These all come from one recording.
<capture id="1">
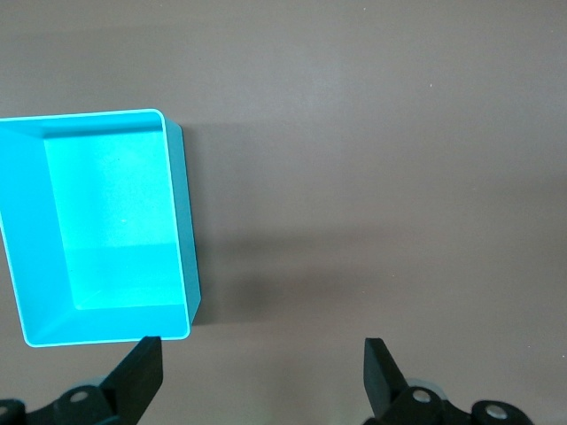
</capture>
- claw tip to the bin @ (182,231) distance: 35.5 centimeters.
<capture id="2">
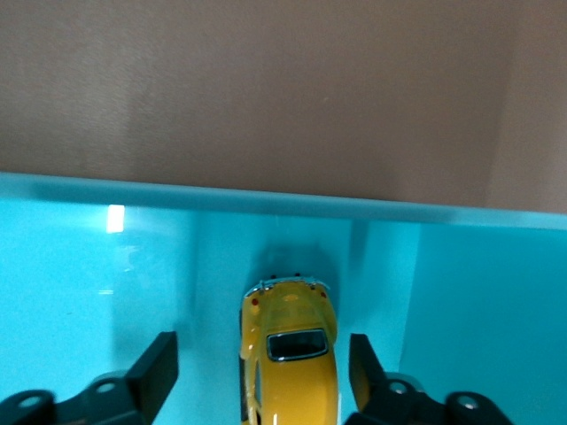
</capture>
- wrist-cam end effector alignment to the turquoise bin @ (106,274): 7.2 centimeters to the left, 3.6 centimeters up.
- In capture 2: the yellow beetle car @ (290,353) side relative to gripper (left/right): Right.
